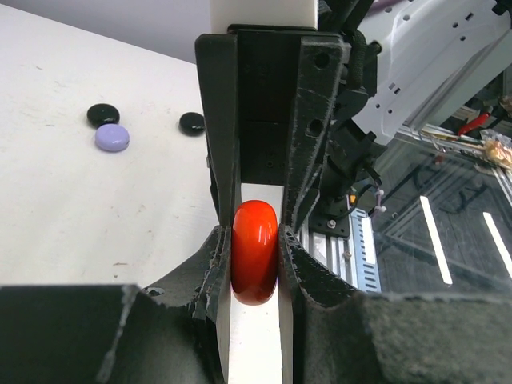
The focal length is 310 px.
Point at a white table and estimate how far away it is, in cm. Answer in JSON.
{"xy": [73, 200], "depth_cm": 41.7}
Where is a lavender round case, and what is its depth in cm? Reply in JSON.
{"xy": [112, 138], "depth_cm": 47.7}
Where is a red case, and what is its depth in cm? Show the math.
Location: (254, 252)
Endpoints: (254, 200), (254, 305)
Span in pixels = 305 - 200 = 105 px
Real span ≈ 4.5 cm
Depth = focal length · real span / span in pixels = 310 · 4.5 / 105 = 13.3 cm
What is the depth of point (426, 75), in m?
0.386
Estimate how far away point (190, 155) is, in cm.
52.3
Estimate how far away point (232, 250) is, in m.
0.124
